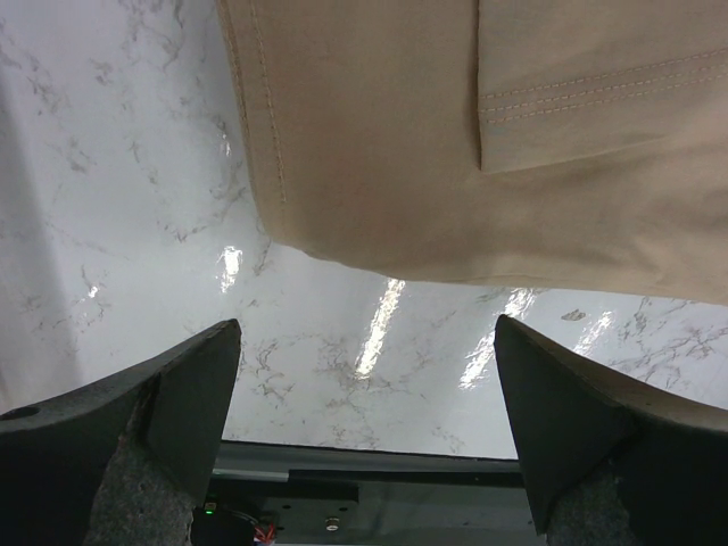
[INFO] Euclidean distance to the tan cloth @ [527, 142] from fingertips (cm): 8
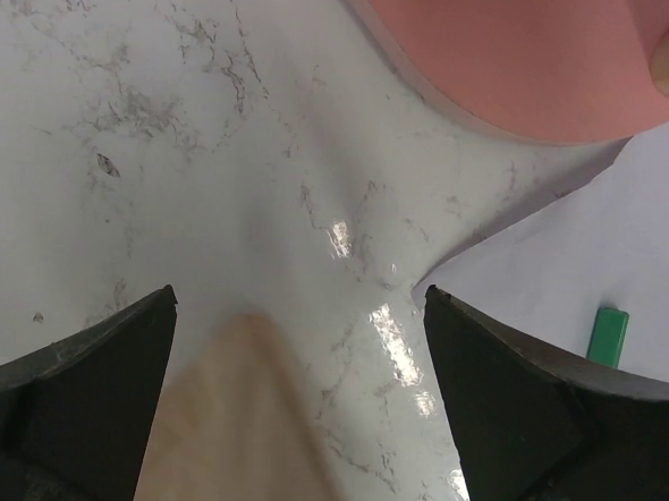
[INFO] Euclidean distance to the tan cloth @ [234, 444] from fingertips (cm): 12
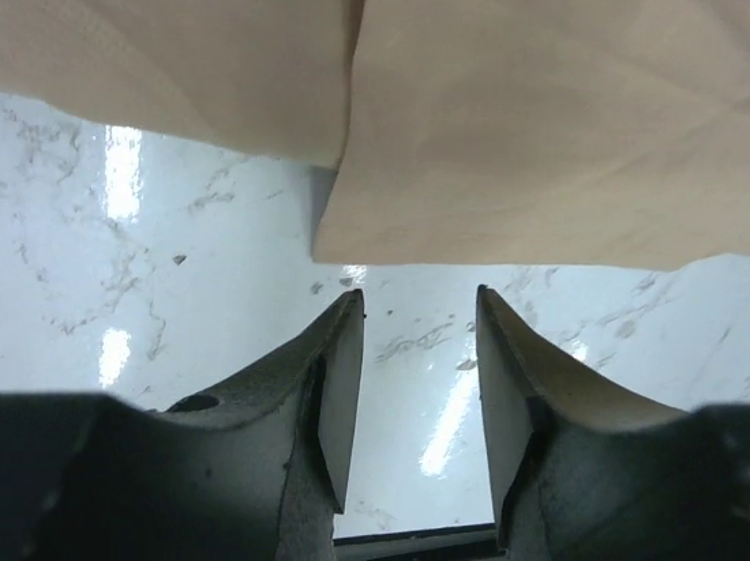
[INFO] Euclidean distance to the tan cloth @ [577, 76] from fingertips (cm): 10
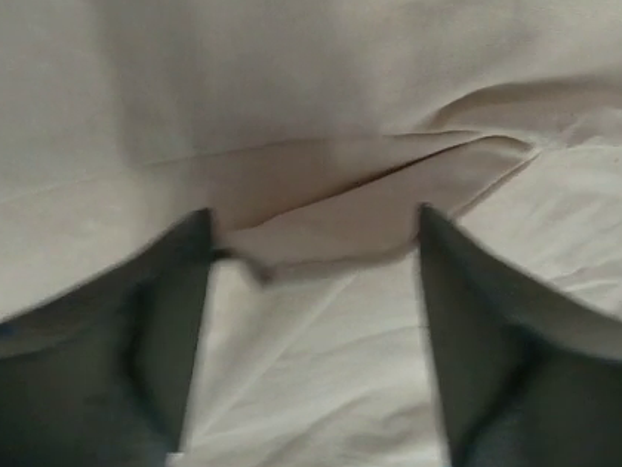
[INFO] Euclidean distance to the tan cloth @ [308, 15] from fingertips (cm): 5
